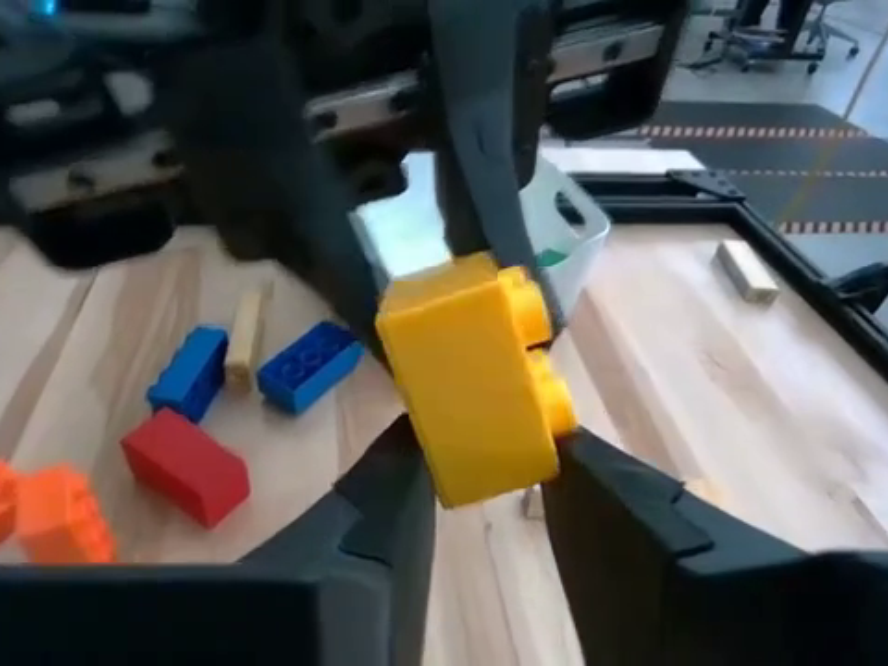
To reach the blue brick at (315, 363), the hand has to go left.
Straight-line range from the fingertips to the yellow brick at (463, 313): 34 mm.
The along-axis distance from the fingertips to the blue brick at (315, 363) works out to 245 mm.
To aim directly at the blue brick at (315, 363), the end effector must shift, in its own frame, down.
